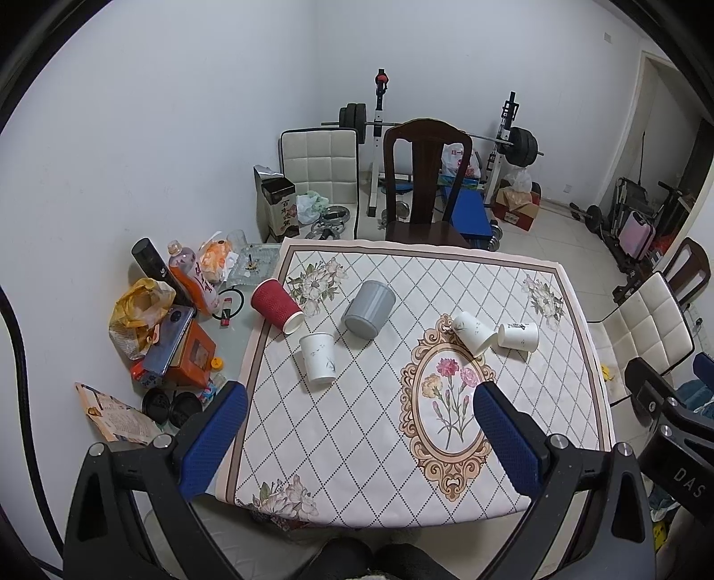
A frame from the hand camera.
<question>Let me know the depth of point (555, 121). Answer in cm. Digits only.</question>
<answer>155.8</answer>
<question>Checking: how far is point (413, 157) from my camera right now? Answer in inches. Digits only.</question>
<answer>43.9</answer>
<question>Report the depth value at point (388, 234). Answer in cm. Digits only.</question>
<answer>131.1</answer>
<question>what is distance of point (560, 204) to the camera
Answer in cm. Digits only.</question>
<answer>224.3</answer>
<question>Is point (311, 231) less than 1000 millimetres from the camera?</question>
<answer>no</answer>
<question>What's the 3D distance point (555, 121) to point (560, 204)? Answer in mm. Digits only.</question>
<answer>978</answer>
